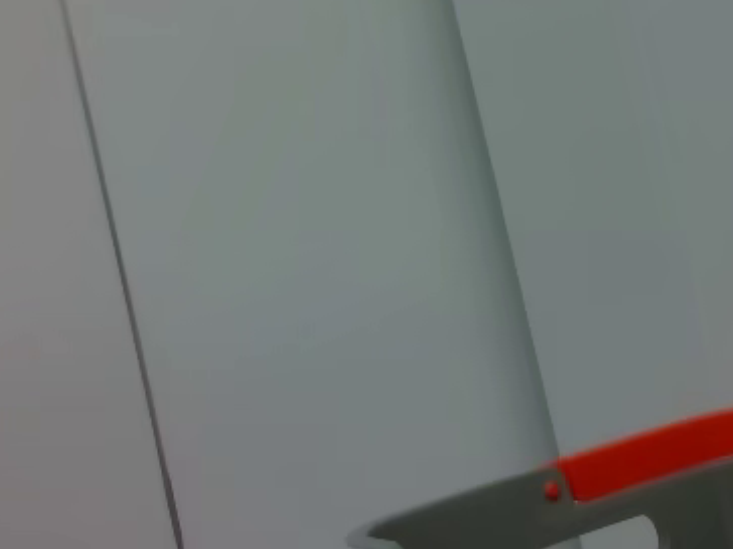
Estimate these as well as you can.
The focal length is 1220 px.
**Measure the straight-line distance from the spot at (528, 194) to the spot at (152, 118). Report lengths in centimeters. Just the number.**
27.7

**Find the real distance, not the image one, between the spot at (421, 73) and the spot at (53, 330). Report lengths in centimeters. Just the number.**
34.0

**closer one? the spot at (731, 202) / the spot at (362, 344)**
spot at (731, 202)

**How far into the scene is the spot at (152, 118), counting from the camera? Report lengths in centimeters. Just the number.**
89.1

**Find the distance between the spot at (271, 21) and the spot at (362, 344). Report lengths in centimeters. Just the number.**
25.5

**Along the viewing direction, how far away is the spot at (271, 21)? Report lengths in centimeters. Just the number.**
92.6

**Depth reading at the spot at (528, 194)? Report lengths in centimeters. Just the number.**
86.2

